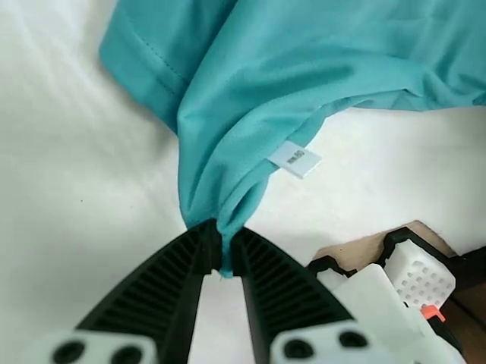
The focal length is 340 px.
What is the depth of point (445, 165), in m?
0.201
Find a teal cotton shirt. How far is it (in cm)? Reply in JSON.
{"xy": [244, 76], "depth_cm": 13.7}
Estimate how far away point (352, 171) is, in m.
0.192
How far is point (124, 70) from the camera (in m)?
0.133
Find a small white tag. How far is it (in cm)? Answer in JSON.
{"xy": [291, 157], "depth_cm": 13.6}
